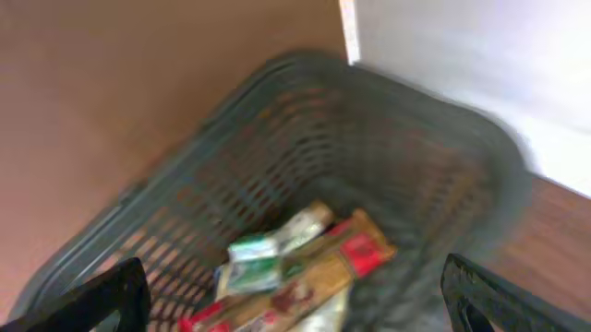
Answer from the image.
Hey, is the hand aimed at the grey basket at (323,132) to within about 45mm? (yes/no) no
find the forward offset of the grey basket at (323,132) from the fingertips along the approach axis
I need it in millimeters. 335mm more.
